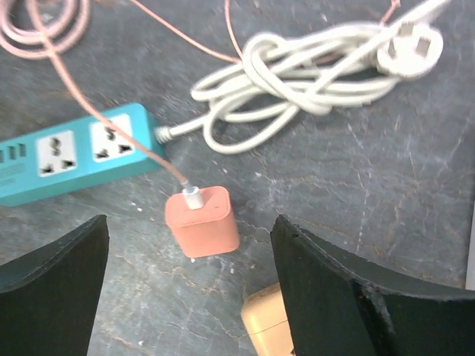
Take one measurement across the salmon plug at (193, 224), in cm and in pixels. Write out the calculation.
Real span ≈ 4.2 cm
Edge pixels: (170, 229), (233, 216)
Span in pixels = √((233 − 170)² + (229 − 216)²) = 64 px
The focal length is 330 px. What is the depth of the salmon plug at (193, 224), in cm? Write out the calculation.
Depth = focal length × real span / span in pixels = 330 × 4.2 / 64 = 21.7 cm
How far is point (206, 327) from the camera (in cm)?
24.6
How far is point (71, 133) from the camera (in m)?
0.268
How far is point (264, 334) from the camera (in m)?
0.184
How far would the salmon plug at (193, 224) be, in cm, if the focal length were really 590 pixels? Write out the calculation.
Depth = focal length × real span / span in pixels = 590 × 4.2 / 64 = 38.7 cm
